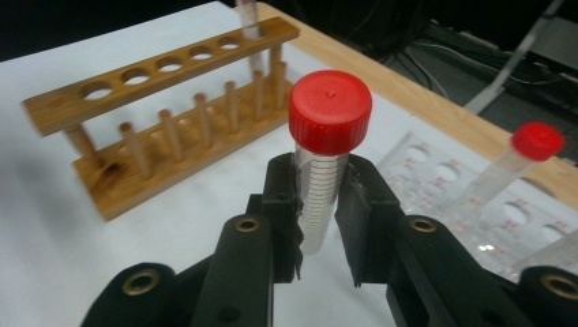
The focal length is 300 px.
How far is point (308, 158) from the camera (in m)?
0.08
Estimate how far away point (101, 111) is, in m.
0.21
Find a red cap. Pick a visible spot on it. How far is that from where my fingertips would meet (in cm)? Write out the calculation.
Where the fingertips would meet: pixel (311, 180), depth ≈ 11.2 cm
Red cap: pixel (330, 98), depth ≈ 5.9 cm
Forward = object depth - fingertip depth = 5.9 - 11.2 = -5.3 cm
Right of the fingertips ≈ 0.0 cm
Down from the fingertips ≈ -1.9 cm
Straight-line distance = sqrt(forward^2 + right^2 + down^2) = sqrt((-5.3)^2 + 0.0^2 + (-1.9)^2) = 5.6 cm
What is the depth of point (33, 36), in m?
0.51
